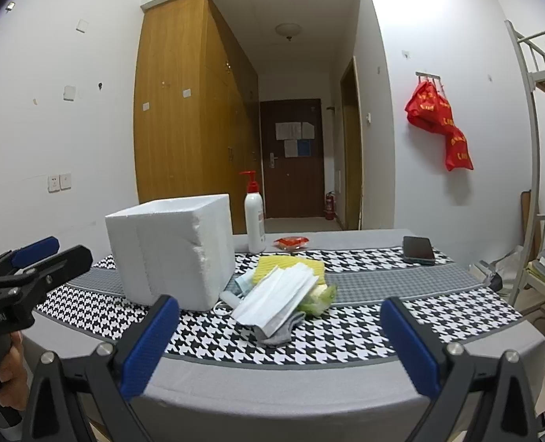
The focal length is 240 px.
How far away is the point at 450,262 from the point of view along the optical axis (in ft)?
1.40

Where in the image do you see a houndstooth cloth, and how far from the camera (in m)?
(341, 338), 0.271 m

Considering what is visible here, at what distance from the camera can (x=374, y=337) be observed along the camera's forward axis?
0.855ft

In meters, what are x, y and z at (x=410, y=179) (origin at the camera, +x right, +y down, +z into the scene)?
(0.870, -0.271, 1.328)

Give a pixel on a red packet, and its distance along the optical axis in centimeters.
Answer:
(291, 242), 58.6 centimeters

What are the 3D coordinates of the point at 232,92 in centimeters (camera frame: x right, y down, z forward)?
(-42.6, -133.8, 223.5)

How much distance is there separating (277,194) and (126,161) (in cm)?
286.6

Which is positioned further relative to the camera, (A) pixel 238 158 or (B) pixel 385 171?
(A) pixel 238 158

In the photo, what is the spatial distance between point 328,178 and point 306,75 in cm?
187.4

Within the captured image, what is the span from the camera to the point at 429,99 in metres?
1.10

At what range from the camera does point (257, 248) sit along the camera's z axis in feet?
1.91

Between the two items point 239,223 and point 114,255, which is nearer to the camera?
point 114,255

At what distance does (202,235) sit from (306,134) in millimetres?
3857

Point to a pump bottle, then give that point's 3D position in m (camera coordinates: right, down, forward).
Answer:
[255,220], at (-0.041, -0.002, 0.566)

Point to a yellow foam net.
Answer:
(288,262)

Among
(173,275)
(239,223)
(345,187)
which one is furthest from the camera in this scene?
(345,187)

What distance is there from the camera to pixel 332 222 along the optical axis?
3.71 m

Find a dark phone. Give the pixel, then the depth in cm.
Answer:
[417,249], 49.3 cm

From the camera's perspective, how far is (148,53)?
140.1 cm

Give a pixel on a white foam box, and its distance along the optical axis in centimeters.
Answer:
(172, 249), 32.7 centimeters

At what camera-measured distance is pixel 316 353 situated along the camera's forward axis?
250mm

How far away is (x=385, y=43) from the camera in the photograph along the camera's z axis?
1.13 m

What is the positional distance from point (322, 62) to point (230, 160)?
7.926 feet
